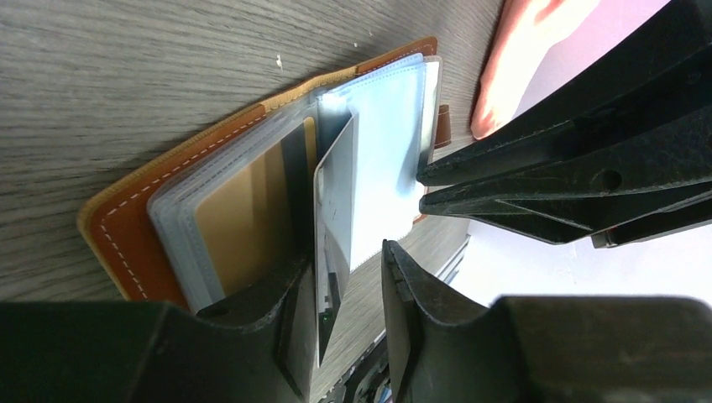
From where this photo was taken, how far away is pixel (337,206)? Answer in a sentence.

From the viewpoint of this photo, pixel (337,206) is 143 mm away.

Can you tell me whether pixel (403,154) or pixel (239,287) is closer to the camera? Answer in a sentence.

Of pixel (239,287) and pixel (403,154), the one nearer the lens is pixel (239,287).

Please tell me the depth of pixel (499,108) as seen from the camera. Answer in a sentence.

In this image, the depth of pixel (499,108) is roughly 343 mm.

